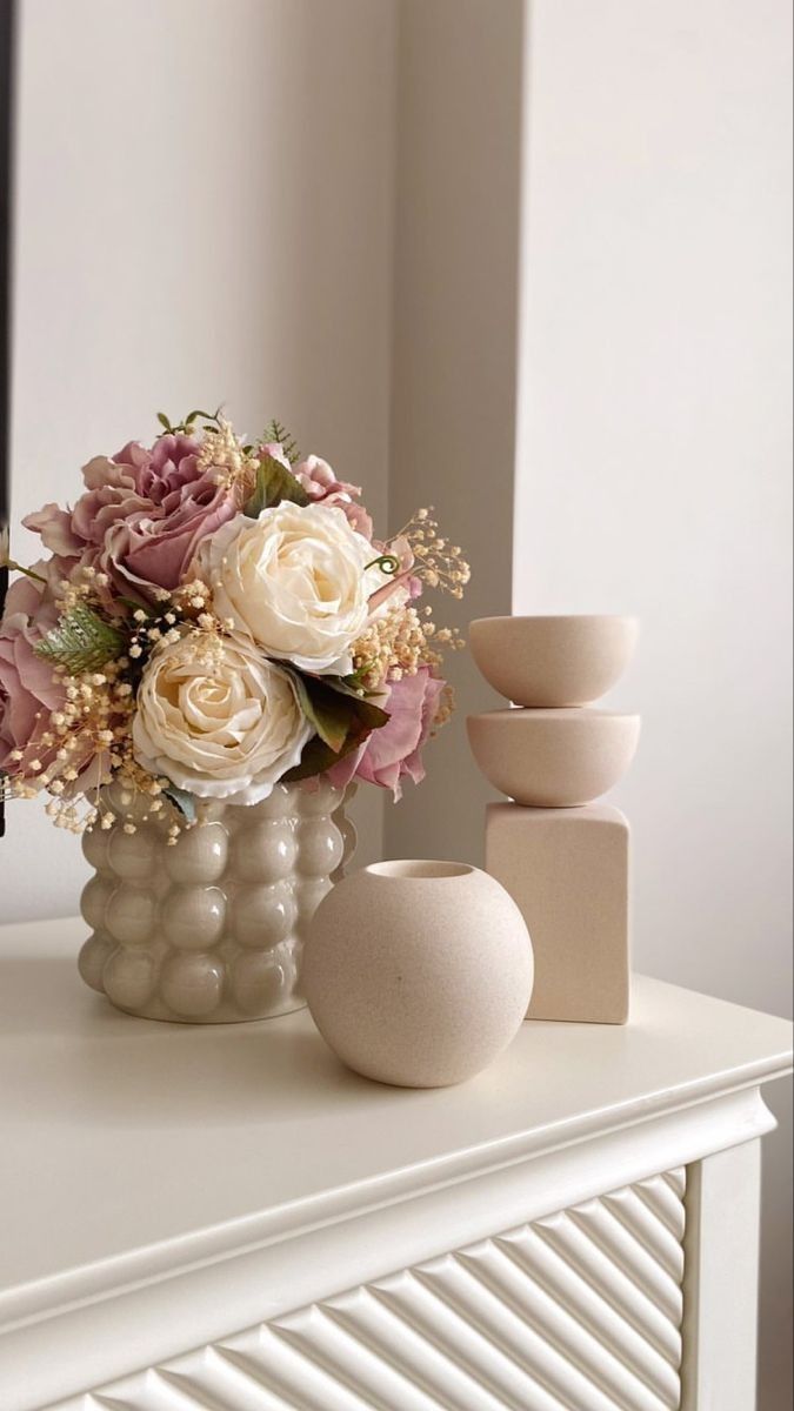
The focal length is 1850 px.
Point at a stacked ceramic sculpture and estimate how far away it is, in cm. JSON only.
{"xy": [561, 803], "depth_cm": 109.4}
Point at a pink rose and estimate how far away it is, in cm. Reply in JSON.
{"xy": [141, 514], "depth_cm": 100.8}
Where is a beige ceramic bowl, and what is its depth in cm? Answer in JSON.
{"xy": [553, 754], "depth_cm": 107.6}
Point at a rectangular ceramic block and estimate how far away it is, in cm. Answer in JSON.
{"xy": [568, 904], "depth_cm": 107.8}
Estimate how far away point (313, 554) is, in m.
0.976
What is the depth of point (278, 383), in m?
1.405
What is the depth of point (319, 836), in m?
1.078
